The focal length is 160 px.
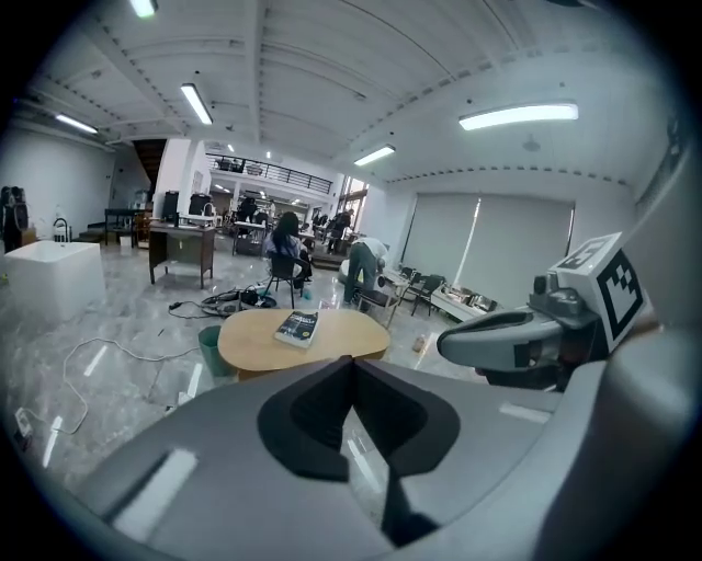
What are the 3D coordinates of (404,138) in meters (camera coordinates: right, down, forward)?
(0.946, -2.434, 2.305)

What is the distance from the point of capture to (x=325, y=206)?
17.830ft

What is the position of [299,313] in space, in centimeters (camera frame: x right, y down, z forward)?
(-31.2, 22.6, 100.3)

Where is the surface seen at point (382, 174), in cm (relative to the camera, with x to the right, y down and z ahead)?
(93.6, -299.0, 429.0)

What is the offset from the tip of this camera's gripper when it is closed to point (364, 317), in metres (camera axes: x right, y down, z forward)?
(0.108, 0.253, 1.157)

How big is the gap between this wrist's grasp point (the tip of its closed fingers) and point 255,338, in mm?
833

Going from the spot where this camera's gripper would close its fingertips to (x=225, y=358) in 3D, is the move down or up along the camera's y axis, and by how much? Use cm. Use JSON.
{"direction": "down", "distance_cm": 28.7}

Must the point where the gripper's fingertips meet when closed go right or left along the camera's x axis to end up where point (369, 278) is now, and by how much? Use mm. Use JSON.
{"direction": "right", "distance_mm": 257}

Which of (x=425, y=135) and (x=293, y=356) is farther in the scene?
(x=425, y=135)

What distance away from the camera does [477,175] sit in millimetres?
2489

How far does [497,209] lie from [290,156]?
476.5 centimetres

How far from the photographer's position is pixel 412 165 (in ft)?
10.720

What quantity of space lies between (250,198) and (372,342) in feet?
15.989

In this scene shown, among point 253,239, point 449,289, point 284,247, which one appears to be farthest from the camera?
point 253,239

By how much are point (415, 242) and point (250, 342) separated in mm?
4278

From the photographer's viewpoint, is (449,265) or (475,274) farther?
(449,265)

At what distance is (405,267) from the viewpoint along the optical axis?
416.7 centimetres

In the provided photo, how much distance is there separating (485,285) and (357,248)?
2570 mm

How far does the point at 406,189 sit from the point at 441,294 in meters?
3.033

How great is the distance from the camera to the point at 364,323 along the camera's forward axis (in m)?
1.167

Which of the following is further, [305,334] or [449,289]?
[449,289]

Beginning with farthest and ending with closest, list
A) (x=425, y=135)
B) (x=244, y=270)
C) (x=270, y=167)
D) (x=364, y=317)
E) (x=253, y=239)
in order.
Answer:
(x=270, y=167)
(x=253, y=239)
(x=244, y=270)
(x=425, y=135)
(x=364, y=317)

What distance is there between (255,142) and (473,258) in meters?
5.426

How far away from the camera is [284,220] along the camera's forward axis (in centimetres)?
171.0

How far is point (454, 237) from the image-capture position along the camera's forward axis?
3.211m

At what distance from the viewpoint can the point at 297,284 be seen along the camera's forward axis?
237.1 cm

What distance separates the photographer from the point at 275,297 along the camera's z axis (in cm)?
210.8
